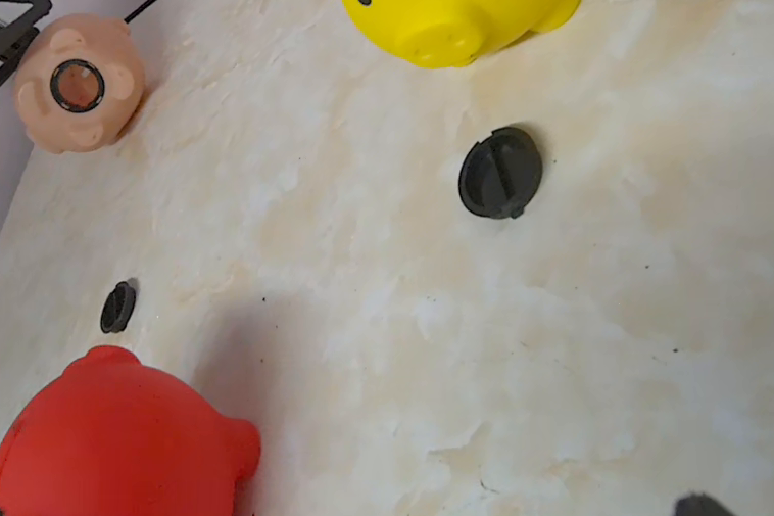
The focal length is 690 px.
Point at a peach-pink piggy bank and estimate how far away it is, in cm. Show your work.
Pixel: (78, 82)
Edge pixels: (14, 83), (143, 83)
Apparent size = 143 - 14 = 129 px
Physical size: about 10.8 cm
Depth = focal length * physical size / apparent size = 690 * 10.8 / 129 = 57.8 cm
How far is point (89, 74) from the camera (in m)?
0.61
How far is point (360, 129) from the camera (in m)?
0.38
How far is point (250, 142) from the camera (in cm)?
46.6
